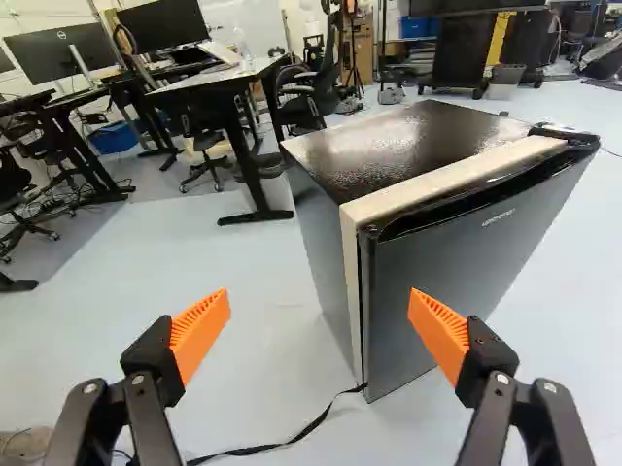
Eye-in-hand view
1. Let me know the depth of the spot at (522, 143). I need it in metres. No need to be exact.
0.41 metres.
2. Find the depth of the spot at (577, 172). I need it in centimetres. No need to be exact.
40 centimetres.
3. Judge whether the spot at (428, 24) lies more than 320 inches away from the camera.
Nope.
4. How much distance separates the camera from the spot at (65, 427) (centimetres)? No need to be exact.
8 centimetres.
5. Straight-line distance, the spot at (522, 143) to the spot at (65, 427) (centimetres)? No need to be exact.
62 centimetres.
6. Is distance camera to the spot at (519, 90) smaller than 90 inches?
Nope.
